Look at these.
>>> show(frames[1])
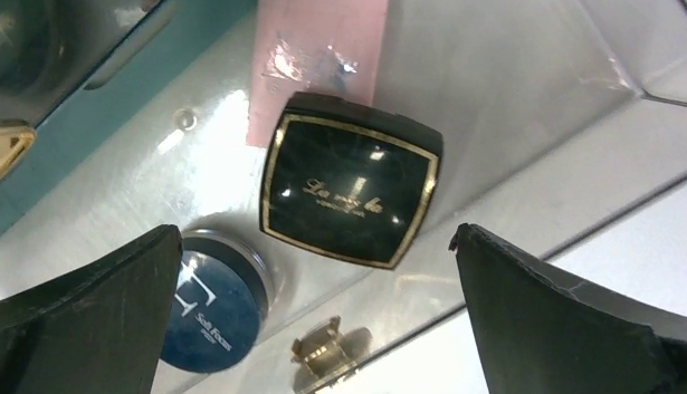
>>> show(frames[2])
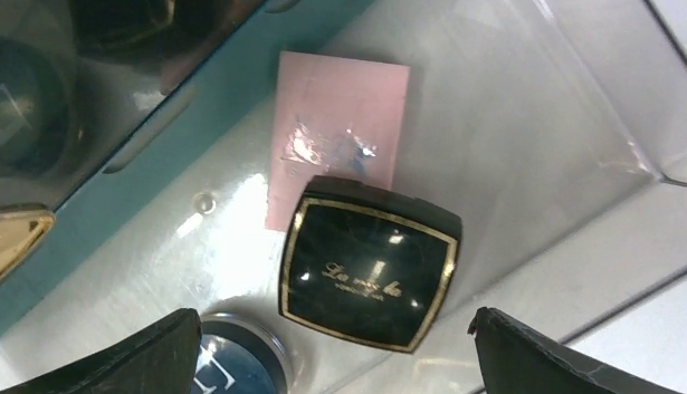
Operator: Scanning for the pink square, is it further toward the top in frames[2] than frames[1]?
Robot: No
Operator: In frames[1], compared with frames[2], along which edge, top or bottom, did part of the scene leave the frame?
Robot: Top
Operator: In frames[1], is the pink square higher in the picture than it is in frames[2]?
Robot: Yes
